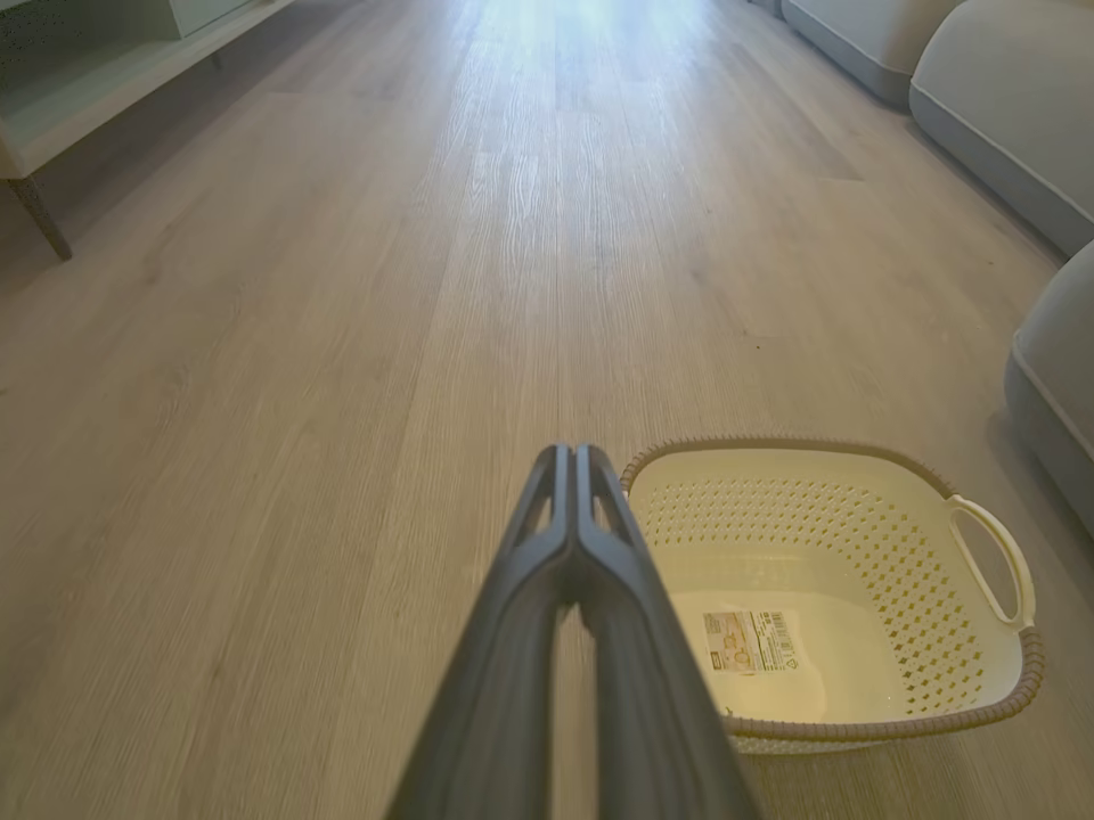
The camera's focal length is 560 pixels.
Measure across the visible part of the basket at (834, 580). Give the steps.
Physical size ≈ 24.1 cm
Edge pixels: (812, 441), (861, 743)
Apparent size = √((861 − 812)² + (743 − 441)²) = 306 px
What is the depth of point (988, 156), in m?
1.28
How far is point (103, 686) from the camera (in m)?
0.47
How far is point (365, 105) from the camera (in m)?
1.43
